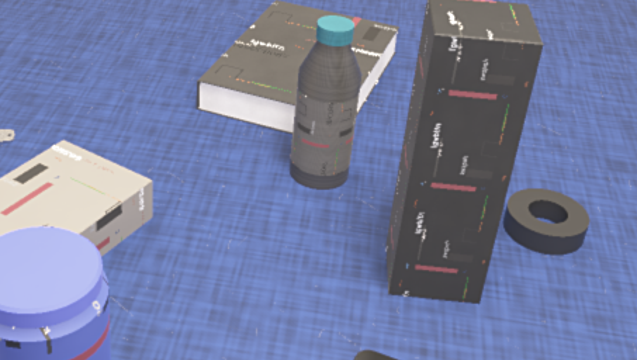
Is the spot at pixel (461, 279) less than 100 centimeters from the camera? yes
Which of the bottle at (326, 107) and the spot at pixel (529, 148) is at the greater distance from the camera? the spot at pixel (529, 148)
Relative to the camera, is the box at (28, 201) farther off than the book at (276, 59)? no
Work out how far the spot at pixel (107, 78) is from the camera's viewpoint. 94.4 centimeters
How far does the camera sit from the spot at pixel (415, 249)? 69.1 centimeters
